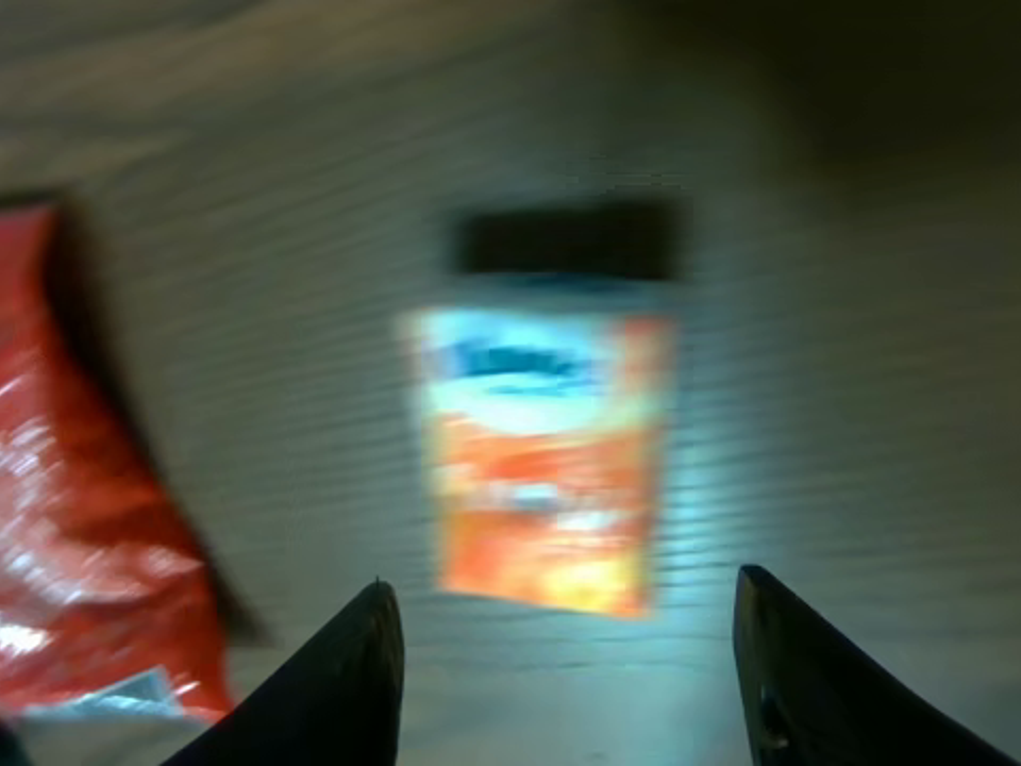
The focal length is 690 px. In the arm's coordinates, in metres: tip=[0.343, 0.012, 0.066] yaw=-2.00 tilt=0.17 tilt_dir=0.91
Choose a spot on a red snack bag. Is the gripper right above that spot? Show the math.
Red snack bag: pixel (43, 598)
Going straight down, the gripper lands at: (588, 476)
Error right in the picture ≈ -0.152 m
Error up in the picture ≈ -0.061 m
Picture right, in the arm's axes = (cos(yaw), sin(yaw)) = (cos(-2.00), sin(-2.00)) = (-0.416, -0.909)
Picture up, in the arm's axes = (-sin(yaw), cos(yaw)) = (0.909, -0.416)
Move = error right * picture right + error up * picture up = -0.152 * (-0.416, -0.909) + (-0.061) * (0.909, -0.416) = (0.008, 0.164) m
Target = tip + move = (0.343, 0.012) + (0.008, 0.164) = (0.351, 0.176) m
Length of the move = sqrt(0.008^2 + 0.164^2) = 0.164 m
Lined up (within 0.02 m)? 0.164 >= 0.02, so no
